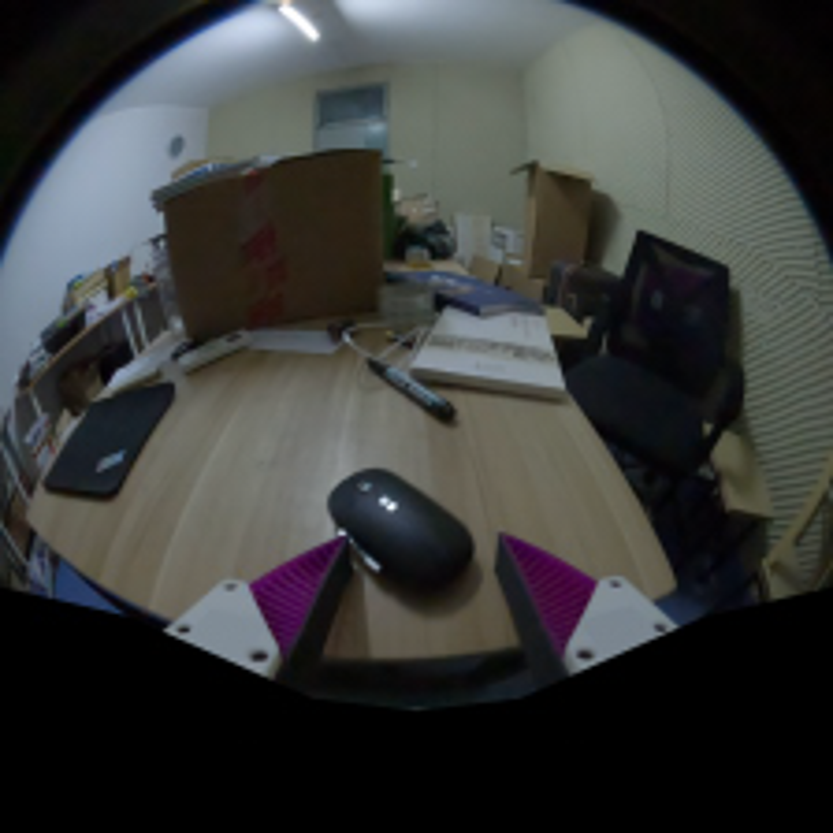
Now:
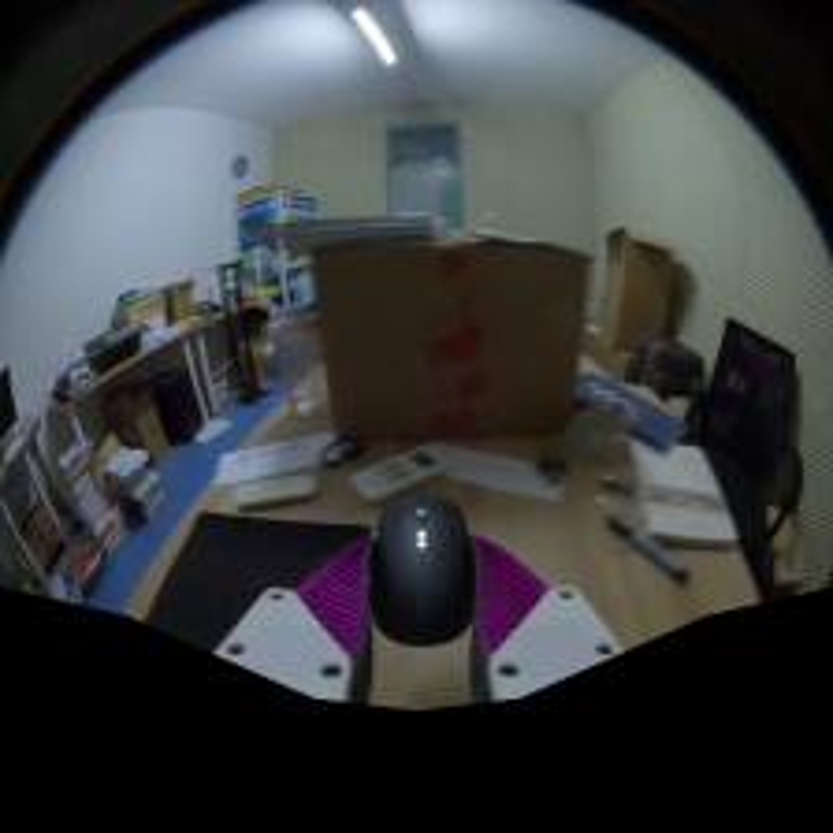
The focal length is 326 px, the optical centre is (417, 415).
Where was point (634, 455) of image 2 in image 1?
[440, 318]
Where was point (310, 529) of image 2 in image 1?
[142, 392]
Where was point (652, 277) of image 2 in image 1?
[568, 206]
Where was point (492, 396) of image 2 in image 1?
[295, 280]
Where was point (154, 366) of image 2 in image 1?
[98, 340]
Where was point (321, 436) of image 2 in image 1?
[180, 341]
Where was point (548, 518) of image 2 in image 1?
[313, 365]
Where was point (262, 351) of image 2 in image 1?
hidden
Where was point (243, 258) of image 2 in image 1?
hidden
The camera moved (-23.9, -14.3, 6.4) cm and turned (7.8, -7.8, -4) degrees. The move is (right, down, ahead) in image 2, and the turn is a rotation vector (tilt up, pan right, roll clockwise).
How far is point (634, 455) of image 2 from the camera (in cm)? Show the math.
Match in image 1: (440, 318)
Lens distortion: too large to triangulate
Depth ≈ 43.6 cm
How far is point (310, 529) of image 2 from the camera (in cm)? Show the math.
Match in image 1: (142, 392)
Lens distortion: too large to triangulate
Depth ≈ 35.0 cm
